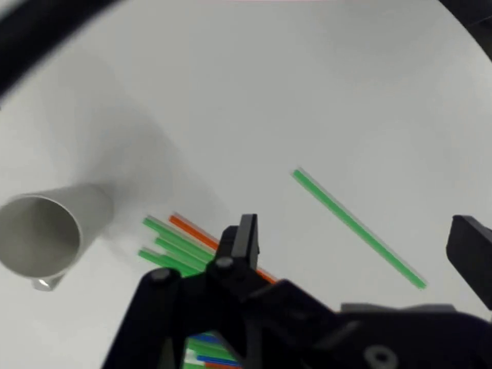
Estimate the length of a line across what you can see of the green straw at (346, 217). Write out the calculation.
Actual size: about 24.8 cm
Opposite edges: (294, 170), (423, 288)
Size in pixels = sqrt((423 - 294)^2 + (288 - 170)^2) = 175 px
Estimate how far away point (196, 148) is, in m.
0.433
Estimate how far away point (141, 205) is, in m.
0.443
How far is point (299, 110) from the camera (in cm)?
43.1
